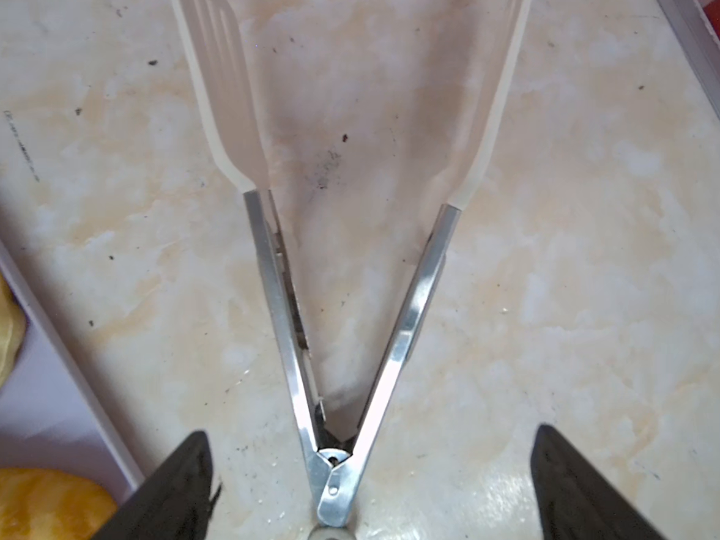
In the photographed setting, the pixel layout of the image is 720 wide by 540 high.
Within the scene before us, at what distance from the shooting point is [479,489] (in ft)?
0.69

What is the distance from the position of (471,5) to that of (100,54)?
0.670 ft

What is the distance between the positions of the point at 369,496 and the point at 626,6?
273 mm

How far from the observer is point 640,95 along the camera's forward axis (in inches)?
8.11

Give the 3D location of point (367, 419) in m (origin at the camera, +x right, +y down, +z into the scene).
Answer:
(0.004, 0.061, 0.191)

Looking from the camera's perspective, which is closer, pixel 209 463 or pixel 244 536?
pixel 209 463

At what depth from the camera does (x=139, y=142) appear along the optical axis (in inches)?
8.49

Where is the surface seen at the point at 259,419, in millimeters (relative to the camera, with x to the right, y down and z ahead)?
(-49, 68, 214)

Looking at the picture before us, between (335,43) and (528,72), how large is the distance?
10.4 cm

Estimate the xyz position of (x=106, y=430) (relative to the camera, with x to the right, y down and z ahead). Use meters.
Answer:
(-0.119, 0.069, 0.205)

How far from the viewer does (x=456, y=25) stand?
8.25 inches

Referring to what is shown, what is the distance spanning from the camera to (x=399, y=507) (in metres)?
0.21

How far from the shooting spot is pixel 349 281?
0.697 feet

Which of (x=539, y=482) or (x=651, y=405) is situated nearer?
(x=539, y=482)

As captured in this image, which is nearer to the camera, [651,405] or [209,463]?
[209,463]

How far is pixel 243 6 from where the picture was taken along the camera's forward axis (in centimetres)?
21.4

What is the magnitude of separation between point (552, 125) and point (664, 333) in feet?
0.37

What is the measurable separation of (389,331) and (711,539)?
179mm

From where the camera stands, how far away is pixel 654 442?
208 mm

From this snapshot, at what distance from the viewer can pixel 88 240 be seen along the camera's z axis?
21.7 centimetres

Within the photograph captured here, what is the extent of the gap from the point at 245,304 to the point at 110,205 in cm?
8.7
